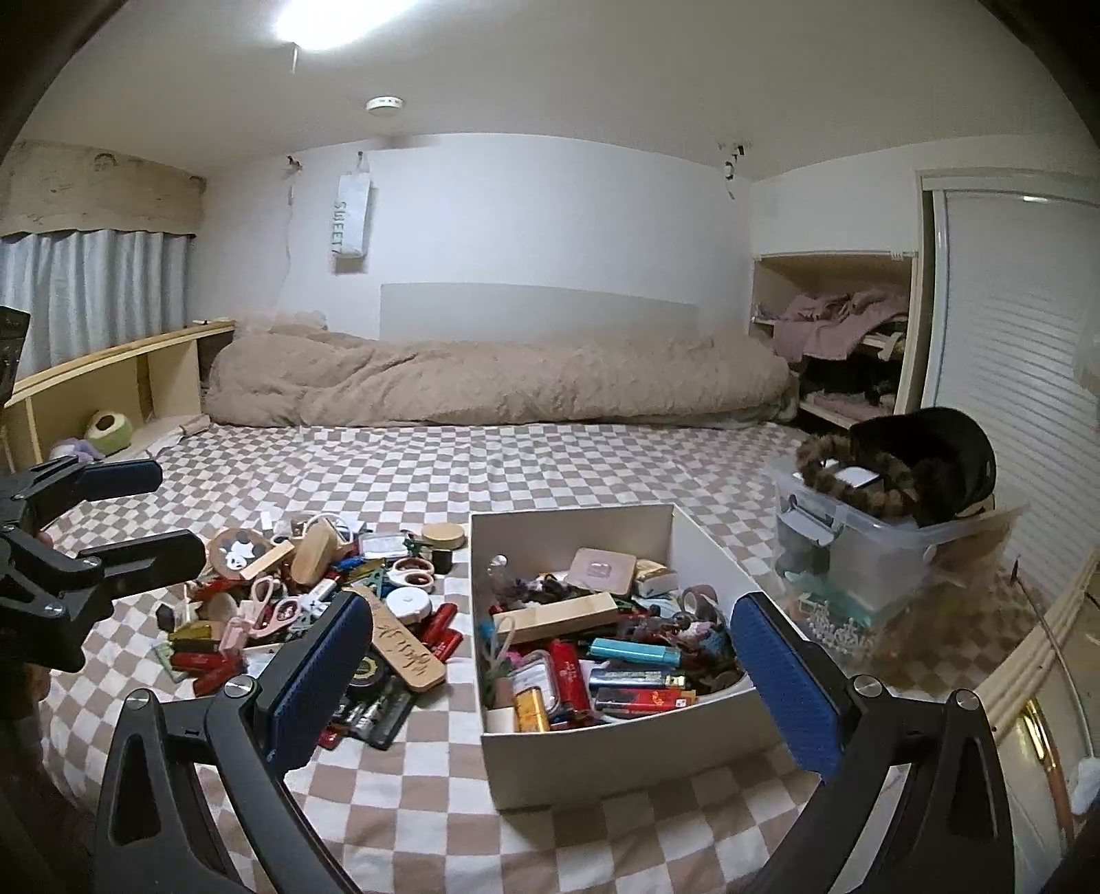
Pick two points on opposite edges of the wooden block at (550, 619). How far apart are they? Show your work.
True span ≈ 10.3 cm
Opposite edges: (514, 627), (616, 607)
Span in the image = √((616 - 514)² + (627 - 607)²) = 104 px
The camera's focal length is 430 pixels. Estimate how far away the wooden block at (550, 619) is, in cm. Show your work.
Distance from the camera = focal length × true span / span in the image = 430 × 10.3 / 104 = 42.6 cm
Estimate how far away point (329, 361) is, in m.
1.113
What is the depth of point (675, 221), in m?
1.326
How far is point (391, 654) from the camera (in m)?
0.374
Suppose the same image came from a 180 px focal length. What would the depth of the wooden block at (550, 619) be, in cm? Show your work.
Distance from the camera = focal length × true span / span in the image = 180 × 10.3 / 104 = 17.8 cm
